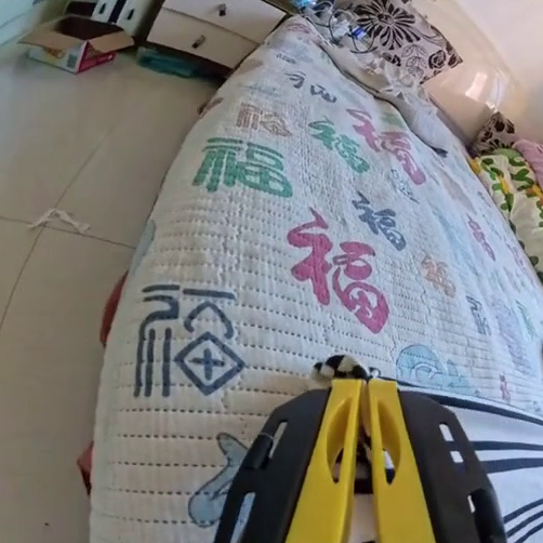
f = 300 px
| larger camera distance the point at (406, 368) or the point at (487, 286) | point at (487, 286) |
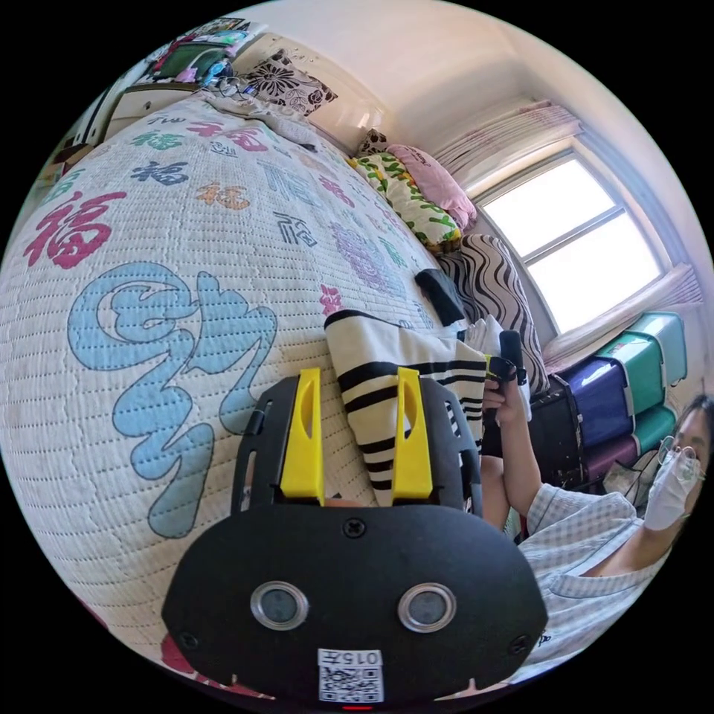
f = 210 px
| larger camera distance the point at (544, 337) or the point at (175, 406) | point at (544, 337) |
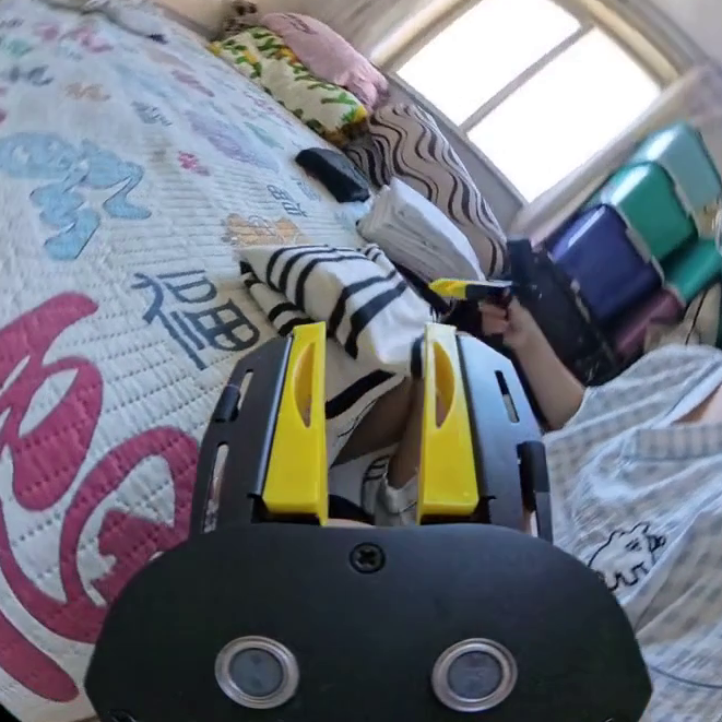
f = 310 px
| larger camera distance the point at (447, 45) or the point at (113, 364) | point at (447, 45) |
